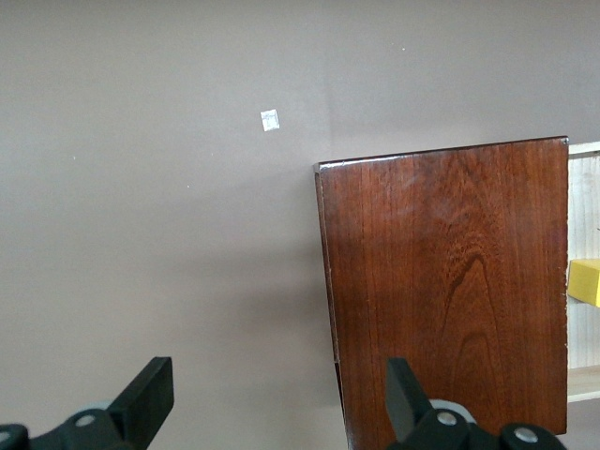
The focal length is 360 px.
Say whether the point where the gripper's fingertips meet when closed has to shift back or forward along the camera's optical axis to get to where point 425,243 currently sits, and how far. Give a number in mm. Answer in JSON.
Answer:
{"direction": "forward", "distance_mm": 217}

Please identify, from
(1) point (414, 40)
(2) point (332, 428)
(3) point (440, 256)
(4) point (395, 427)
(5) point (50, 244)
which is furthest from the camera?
(2) point (332, 428)

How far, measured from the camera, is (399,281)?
38.8cm

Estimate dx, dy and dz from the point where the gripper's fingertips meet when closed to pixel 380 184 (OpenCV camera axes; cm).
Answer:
(8.9, -10.8, 20.6)

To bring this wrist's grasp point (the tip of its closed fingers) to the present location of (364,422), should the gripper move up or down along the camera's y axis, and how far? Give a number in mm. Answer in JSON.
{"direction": "down", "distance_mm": 159}

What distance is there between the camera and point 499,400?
0.414 m

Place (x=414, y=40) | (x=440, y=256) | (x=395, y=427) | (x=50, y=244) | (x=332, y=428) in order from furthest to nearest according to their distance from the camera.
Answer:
1. (x=332, y=428)
2. (x=50, y=244)
3. (x=414, y=40)
4. (x=440, y=256)
5. (x=395, y=427)

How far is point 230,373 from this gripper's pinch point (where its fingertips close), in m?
0.517

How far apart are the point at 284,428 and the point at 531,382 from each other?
0.421 metres

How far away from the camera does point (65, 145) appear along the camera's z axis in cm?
56.5

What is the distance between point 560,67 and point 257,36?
0.464 m

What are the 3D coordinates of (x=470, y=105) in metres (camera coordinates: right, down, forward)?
(0.259, -0.192, 0.560)

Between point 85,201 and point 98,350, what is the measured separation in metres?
0.257

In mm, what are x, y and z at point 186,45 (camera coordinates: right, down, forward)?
(-175, -276, 542)

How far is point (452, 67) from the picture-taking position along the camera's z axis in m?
0.551

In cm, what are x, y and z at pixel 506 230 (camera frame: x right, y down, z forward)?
(21.5, 0.1, 38.0)

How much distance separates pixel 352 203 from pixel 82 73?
18.66 inches

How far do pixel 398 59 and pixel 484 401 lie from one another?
0.479 metres

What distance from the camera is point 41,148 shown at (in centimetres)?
56.6

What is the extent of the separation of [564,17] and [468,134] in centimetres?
21.5

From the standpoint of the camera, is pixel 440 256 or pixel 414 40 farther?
pixel 414 40

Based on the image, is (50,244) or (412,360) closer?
(412,360)

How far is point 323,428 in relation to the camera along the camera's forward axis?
0.651 metres

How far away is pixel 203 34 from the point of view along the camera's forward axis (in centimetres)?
53.9

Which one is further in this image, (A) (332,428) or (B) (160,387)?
(A) (332,428)

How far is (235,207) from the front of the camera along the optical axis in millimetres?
583

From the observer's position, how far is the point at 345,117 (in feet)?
1.842
